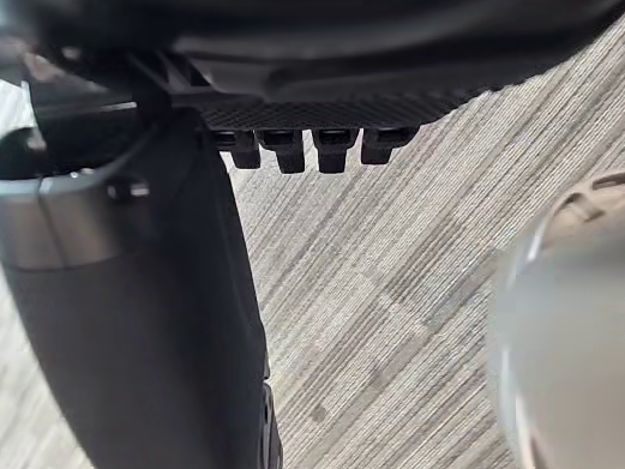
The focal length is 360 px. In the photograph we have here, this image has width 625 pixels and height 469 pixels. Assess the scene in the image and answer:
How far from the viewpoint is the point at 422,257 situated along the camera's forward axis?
59.7 cm

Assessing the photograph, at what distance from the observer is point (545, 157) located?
21.11 inches

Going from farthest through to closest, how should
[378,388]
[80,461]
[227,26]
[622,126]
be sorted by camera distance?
[80,461]
[378,388]
[622,126]
[227,26]

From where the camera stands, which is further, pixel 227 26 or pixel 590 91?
pixel 590 91

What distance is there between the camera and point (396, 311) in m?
0.610

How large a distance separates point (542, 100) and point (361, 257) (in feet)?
1.171

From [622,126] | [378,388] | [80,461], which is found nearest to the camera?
[622,126]

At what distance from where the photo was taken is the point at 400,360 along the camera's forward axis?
0.607 m

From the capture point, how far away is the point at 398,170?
2.008 feet

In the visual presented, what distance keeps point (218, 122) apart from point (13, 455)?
140.0cm

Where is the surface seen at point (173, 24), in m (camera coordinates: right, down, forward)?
(-0.016, -0.024, 0.040)

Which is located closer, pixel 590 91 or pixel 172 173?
pixel 172 173

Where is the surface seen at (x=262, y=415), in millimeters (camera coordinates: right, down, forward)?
(-10, 37, 74)

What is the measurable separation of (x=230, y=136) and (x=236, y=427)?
0.063 metres

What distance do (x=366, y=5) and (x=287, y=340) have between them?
0.682 metres

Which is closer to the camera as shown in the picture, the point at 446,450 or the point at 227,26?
the point at 227,26

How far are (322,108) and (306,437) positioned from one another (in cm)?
71.3

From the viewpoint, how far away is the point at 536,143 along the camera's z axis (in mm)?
540

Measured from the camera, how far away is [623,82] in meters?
0.503

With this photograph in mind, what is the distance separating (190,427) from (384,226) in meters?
0.584

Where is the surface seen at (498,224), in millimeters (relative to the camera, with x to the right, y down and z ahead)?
(278, -15, 558)

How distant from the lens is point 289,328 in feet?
2.232

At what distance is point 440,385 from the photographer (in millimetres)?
584
